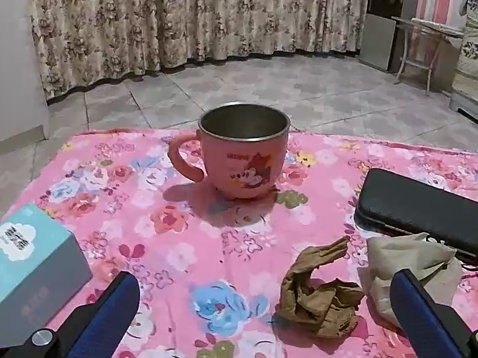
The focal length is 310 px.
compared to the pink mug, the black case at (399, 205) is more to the right in this shot.
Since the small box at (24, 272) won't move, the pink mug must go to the left in the image to meet it.
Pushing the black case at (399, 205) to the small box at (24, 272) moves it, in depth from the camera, closer
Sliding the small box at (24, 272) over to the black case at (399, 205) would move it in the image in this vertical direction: up.
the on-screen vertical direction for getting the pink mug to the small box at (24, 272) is down
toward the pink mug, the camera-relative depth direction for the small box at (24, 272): farther
